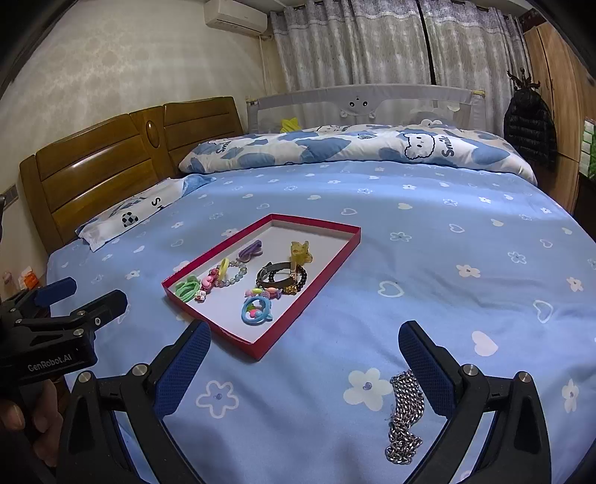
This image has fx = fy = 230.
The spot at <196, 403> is 0.000 m above the bed.
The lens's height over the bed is 0.198 m.
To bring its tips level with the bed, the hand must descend 0.100 m.
